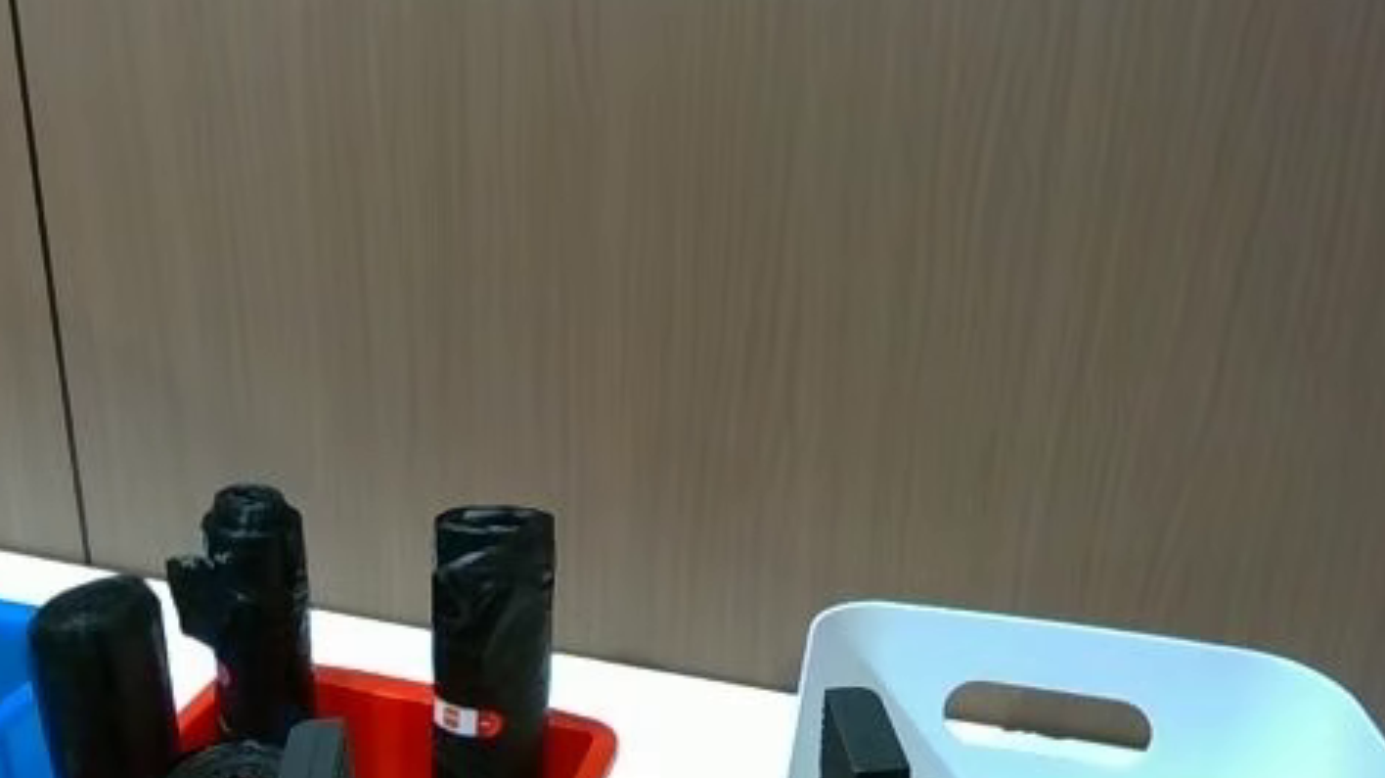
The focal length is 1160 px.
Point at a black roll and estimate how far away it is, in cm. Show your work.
Location: (491, 582)
Edge pixels: (435, 717), (544, 717)
Apparent size = 544 - 435 = 109 px
Physical size ≈ 4.1 cm
Depth = focal length × physical size / apparent size = 1160 × 4.1 / 109 = 43.6 cm
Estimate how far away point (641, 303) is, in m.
0.574
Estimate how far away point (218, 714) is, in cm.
46.6
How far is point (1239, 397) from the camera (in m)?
0.496
